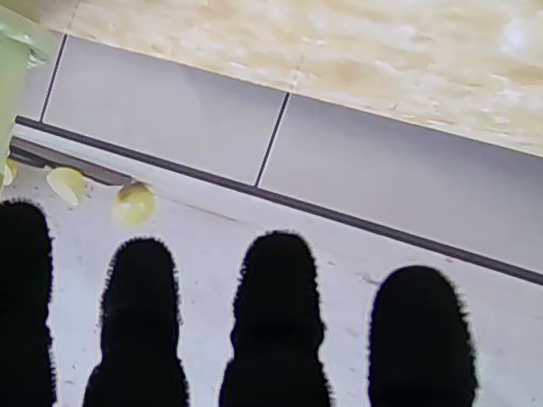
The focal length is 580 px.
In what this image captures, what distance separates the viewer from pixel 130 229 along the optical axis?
1.889 feet

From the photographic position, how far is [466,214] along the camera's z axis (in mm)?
561

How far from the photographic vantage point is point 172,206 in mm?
576

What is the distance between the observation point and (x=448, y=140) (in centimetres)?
56.7

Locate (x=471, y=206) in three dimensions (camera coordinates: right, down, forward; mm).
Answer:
(173, 5, 561)

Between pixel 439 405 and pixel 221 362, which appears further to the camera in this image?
pixel 221 362

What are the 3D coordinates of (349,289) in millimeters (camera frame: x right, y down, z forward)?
(70, 81, 559)

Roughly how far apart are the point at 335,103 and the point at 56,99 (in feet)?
0.954

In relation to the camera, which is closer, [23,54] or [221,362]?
[23,54]

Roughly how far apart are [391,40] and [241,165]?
0.729 feet

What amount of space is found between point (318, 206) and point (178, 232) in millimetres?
138

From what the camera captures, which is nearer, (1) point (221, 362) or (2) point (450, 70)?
(2) point (450, 70)

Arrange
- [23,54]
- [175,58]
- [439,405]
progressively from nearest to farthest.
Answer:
[439,405]
[23,54]
[175,58]

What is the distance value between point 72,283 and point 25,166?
14.0 cm

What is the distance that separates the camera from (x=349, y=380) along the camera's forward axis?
0.550 metres

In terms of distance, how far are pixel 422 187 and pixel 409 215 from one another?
0.028 meters

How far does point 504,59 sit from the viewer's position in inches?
14.63

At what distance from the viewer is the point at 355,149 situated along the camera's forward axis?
57.1cm

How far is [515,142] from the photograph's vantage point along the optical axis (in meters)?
0.513

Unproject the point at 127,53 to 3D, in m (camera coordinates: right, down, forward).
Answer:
(-0.152, -0.156, 0.602)

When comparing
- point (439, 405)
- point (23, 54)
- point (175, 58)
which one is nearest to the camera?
point (439, 405)

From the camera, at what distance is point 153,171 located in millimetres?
581

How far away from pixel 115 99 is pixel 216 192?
14.7cm
